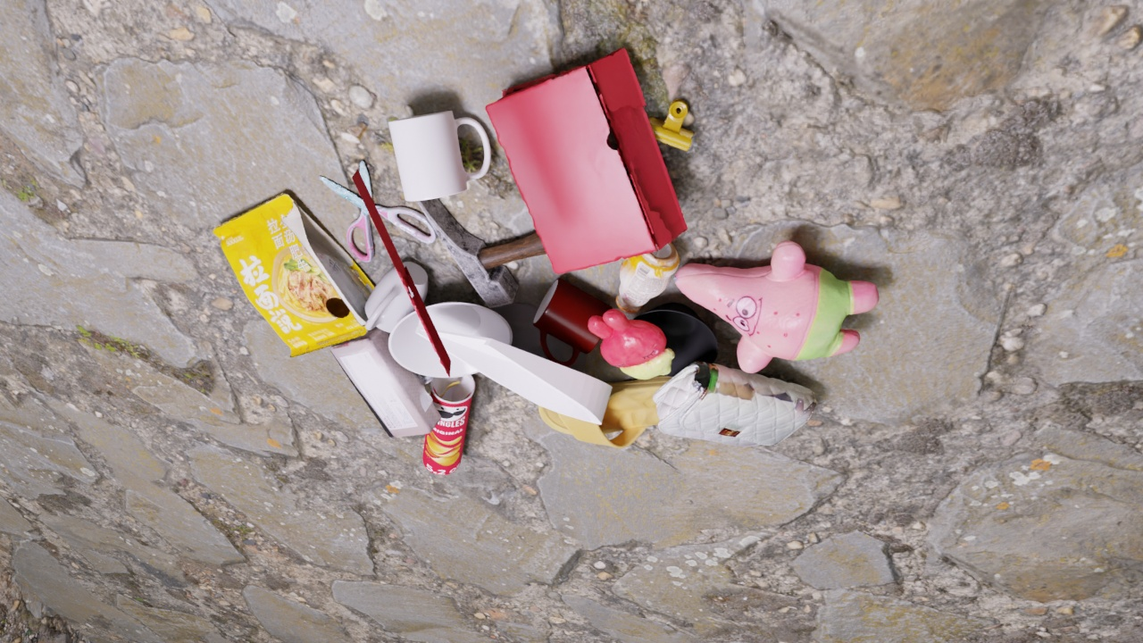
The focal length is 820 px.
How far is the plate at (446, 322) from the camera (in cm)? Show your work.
Edge pixels: (388, 339), (512, 339)
Physical size across the line of sight ≈ 17.8 cm
Size in the image = 512 - 388 = 124 px
Depth = focal length × physical size / size in the image = 820 × 17.8 / 124 = 117.7 cm
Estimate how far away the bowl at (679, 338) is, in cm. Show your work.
Edge pixels: (662, 304), (696, 362)
Physical size across the line of sight ≈ 8.9 cm
Size in the image = √((696 - 662)² + (362 - 304)²) = 67 px
Depth = focal length × physical size / size in the image = 820 × 8.9 / 67 = 108.9 cm
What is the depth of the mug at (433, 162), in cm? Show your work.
Edge pixels: (396, 162), (490, 146)
Physical size across the line of sight ≈ 11.1 cm
Size in the image = √((490 - 396)² + (162 - 146)²) = 95 px
Depth = focal length × physical size / size in the image = 820 × 11.1 / 95 = 95.8 cm
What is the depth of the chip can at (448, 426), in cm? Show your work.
Edge pixels: (453, 378), (443, 475)
Physical size across the line of sight ≈ 16.1 cm
Size in the image = √((453 - 443)² + (475 - 378)²) = 98 px
Depth = focal length × physical size / size in the image = 820 × 16.1 / 98 = 134.7 cm
